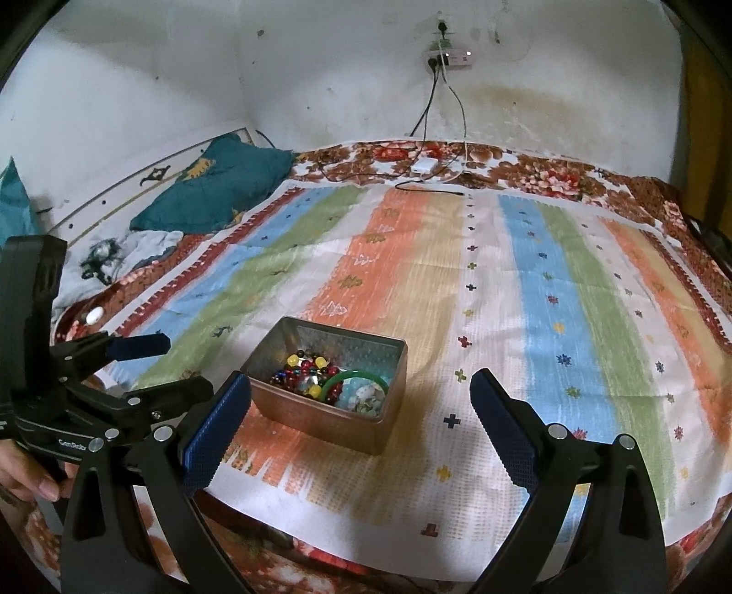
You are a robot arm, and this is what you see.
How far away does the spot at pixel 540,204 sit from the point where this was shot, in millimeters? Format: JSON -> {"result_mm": 659}
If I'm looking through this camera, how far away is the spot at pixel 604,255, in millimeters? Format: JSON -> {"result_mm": 454}
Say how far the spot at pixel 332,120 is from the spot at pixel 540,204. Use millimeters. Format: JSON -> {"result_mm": 923}
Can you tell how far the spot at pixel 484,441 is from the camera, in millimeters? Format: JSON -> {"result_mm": 227}
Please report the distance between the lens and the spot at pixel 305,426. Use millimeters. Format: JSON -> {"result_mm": 243}
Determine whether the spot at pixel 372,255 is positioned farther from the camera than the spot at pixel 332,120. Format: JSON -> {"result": false}
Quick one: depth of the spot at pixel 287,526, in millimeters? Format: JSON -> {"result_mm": 175}
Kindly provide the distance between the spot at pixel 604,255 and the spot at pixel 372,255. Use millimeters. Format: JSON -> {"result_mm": 525}
